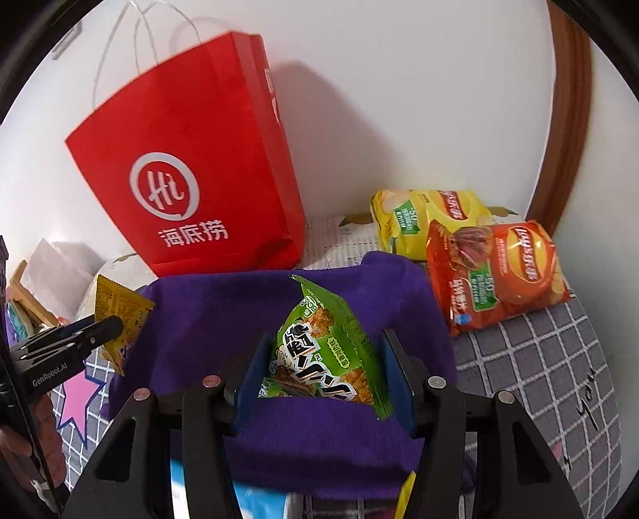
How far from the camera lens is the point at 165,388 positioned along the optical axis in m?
0.21

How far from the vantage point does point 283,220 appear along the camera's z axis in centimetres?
24.2

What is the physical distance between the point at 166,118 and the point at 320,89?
18.7 cm

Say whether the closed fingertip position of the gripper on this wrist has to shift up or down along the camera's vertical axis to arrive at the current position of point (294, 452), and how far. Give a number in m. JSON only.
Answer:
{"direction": "down", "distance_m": 0.117}

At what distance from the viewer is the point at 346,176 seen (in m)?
0.34

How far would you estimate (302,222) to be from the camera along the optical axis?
328mm

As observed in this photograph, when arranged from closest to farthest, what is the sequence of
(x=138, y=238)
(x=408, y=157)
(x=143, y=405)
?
(x=143, y=405) → (x=138, y=238) → (x=408, y=157)

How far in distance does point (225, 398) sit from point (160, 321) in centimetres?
26.2

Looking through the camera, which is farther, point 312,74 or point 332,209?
point 332,209

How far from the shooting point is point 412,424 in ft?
0.20

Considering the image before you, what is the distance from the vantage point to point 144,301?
0.20m

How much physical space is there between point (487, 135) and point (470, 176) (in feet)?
0.25

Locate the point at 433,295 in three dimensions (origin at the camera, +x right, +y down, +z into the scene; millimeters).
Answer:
(100, 22, 210)

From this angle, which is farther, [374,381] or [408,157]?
[408,157]

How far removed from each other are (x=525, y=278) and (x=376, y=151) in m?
0.25

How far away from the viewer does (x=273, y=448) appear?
170mm

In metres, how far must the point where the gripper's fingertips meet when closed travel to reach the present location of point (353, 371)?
0.04

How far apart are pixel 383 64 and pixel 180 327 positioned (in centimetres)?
41.0

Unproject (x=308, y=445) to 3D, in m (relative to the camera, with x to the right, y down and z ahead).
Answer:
(-0.014, 0.146, 0.170)

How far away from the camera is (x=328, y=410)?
0.619 feet

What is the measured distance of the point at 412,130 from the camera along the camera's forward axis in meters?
0.28

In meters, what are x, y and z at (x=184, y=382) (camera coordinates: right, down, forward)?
(-0.153, 0.121, 0.216)

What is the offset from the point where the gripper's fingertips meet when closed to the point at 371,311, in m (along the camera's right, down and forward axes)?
(0.045, 0.003, 0.108)

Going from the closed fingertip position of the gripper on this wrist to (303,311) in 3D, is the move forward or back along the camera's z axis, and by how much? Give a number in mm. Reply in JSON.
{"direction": "back", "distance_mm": 27}

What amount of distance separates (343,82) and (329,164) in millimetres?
119

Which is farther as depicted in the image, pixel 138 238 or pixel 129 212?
pixel 138 238

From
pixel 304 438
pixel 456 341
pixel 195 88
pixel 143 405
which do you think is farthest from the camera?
pixel 456 341
